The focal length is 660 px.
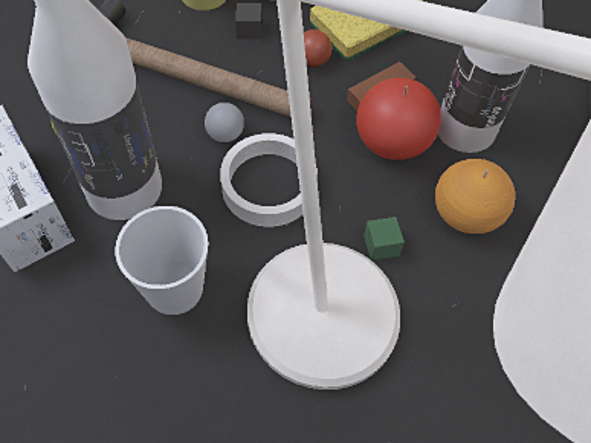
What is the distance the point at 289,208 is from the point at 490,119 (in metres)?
0.206

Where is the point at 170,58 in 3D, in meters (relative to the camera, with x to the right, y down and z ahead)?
(-0.135, -0.175, 0.696)

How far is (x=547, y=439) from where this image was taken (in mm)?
544

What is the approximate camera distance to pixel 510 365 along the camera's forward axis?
0.243 meters

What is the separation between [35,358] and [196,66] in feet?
1.095

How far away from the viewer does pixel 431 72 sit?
0.729 meters

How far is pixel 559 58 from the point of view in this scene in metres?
0.214

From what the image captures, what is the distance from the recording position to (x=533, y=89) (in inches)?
28.38

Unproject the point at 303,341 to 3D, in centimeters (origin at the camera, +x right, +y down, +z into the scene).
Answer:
(0.5, 9.9, 55.5)

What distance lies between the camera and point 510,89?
0.599 meters

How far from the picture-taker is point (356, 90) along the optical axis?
0.689 m

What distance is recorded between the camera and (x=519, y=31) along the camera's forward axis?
0.225 m

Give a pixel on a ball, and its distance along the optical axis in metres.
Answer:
(223, 122), 0.643 metres
